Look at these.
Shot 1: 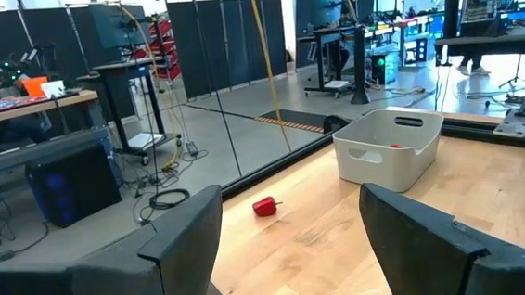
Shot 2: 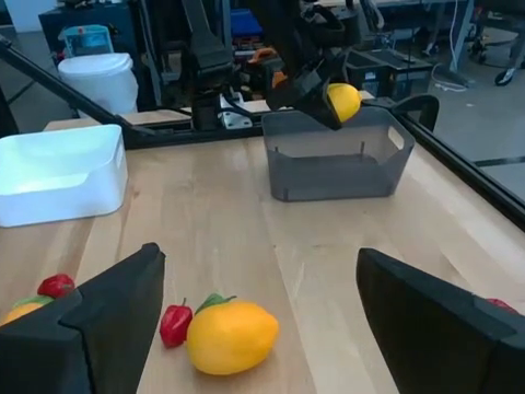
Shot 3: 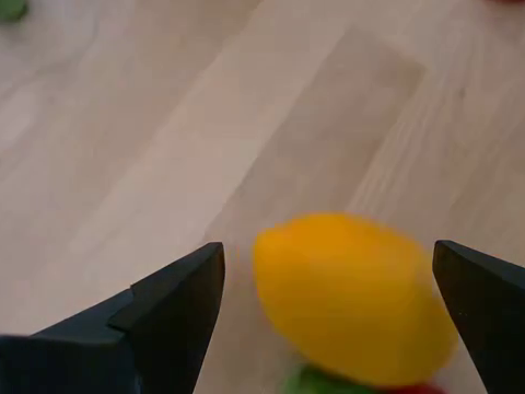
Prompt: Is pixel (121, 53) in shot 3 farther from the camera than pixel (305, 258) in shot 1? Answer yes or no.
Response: no

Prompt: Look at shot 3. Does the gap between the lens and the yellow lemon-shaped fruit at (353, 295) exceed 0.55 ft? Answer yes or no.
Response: no

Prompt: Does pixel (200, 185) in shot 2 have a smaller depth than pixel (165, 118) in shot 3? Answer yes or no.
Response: no

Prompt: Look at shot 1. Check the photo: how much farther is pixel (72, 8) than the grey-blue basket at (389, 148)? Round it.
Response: 9 ft

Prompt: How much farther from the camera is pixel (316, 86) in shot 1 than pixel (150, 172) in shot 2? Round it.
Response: 15 ft

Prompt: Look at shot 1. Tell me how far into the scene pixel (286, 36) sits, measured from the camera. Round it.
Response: 17 ft

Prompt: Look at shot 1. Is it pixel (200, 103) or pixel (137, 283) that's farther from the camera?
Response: pixel (200, 103)

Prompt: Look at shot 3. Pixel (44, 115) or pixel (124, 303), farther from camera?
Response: pixel (44, 115)

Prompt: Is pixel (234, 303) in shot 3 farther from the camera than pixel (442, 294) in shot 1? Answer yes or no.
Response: yes

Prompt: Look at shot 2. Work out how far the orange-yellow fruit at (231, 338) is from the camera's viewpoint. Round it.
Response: 1 ft

